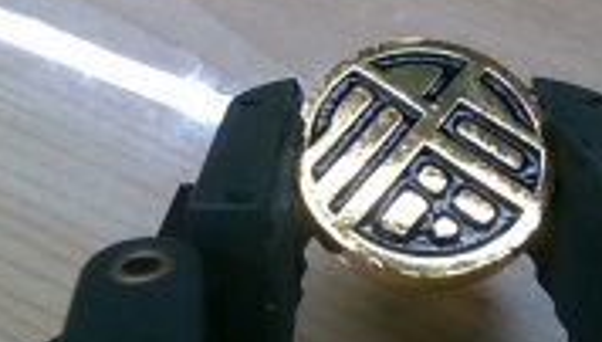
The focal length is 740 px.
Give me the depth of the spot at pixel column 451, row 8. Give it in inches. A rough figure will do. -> Maybe 6in.
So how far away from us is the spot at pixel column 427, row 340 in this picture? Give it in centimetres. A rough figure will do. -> It's about 12cm away.
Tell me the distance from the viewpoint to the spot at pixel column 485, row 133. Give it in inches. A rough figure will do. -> About 3in.
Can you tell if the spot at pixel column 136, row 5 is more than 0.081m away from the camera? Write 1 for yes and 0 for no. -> 1
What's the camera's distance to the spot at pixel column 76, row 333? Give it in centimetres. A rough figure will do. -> Roughly 6cm from the viewpoint.
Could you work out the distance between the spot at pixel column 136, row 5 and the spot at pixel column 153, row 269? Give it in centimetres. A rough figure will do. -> Somewhere around 9cm.
